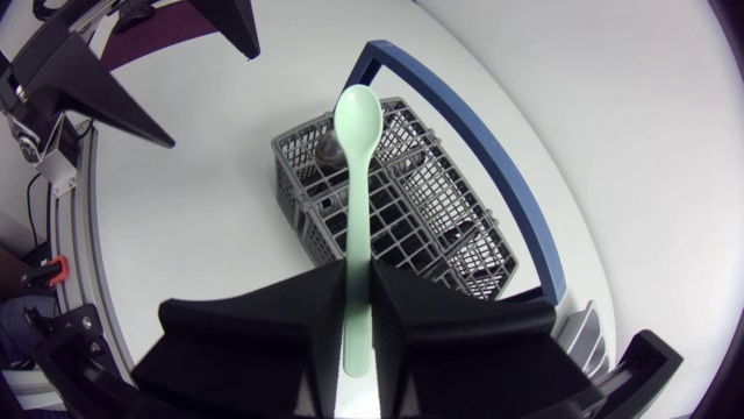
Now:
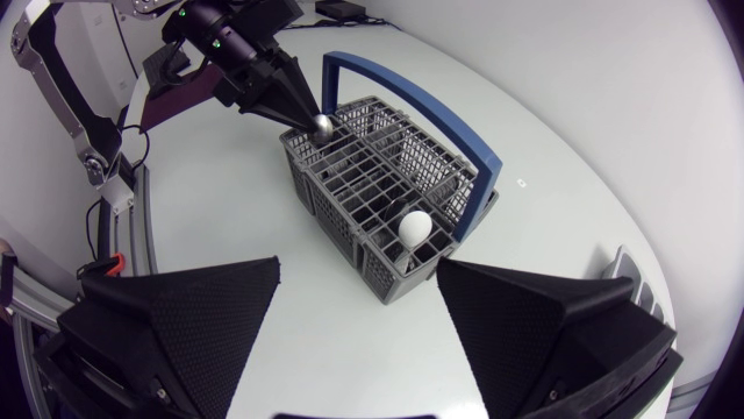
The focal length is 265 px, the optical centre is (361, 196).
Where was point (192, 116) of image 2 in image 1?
[157, 63]
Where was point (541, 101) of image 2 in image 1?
[548, 126]
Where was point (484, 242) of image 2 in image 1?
hidden
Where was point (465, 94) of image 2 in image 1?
[476, 98]
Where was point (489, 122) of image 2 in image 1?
[497, 138]
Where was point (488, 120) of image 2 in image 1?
[496, 135]
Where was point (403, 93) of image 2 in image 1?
[498, 174]
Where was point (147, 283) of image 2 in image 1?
on the gripper
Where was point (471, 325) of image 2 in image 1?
on the gripper
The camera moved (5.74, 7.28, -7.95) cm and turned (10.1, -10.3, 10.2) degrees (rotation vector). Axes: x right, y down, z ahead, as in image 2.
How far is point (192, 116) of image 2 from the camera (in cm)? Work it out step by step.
Match in image 1: (157, 63)
Lens distortion: too large to triangulate
Depth by eye ≈ 51.5 cm
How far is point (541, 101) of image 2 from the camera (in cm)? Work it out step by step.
Match in image 1: (548, 126)
Lens distortion: too large to triangulate
Depth by eye ≈ 54.8 cm
